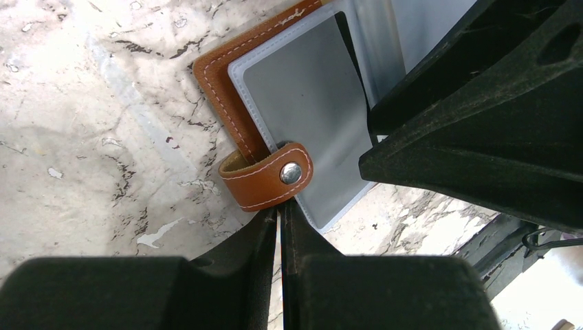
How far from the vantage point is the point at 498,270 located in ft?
0.993

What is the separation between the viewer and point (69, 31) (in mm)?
93

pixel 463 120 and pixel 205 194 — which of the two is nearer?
pixel 463 120

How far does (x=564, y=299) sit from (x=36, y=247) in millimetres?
648

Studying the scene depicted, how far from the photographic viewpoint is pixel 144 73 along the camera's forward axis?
0.106 m

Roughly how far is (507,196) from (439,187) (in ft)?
0.072

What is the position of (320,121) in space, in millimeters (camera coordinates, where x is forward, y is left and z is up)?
(133, -11, 21)

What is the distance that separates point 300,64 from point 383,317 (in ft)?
0.350

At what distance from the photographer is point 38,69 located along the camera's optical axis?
0.304 ft

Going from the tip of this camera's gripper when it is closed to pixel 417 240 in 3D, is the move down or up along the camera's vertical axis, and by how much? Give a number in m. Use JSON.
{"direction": "down", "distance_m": 0.035}

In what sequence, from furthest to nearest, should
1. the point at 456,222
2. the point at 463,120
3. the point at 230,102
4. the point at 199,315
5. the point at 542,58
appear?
the point at 456,222
the point at 230,102
the point at 463,120
the point at 542,58
the point at 199,315

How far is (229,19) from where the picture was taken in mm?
111

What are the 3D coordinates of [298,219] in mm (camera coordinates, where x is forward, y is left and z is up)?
(113, -2, -19)

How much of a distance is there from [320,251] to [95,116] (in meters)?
0.090

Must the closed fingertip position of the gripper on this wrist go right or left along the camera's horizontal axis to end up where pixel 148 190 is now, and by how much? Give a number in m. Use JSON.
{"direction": "left", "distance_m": 0.053}

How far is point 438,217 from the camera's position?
0.737 feet

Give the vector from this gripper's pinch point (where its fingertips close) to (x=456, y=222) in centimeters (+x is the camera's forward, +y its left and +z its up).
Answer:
(9.0, -13.9, -2.5)

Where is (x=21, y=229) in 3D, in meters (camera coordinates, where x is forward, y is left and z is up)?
(0.107, 0.099, -0.022)

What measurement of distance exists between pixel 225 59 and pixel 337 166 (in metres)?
0.071

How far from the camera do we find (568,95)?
7.6cm

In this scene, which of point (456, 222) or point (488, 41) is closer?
point (488, 41)

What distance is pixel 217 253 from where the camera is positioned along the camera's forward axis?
81mm

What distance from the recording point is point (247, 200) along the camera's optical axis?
12.4 cm

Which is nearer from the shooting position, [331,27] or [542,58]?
[542,58]

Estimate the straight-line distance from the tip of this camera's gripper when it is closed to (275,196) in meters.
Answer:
0.027

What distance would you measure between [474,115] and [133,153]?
0.392 feet

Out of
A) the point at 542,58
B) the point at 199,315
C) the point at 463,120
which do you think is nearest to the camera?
the point at 199,315
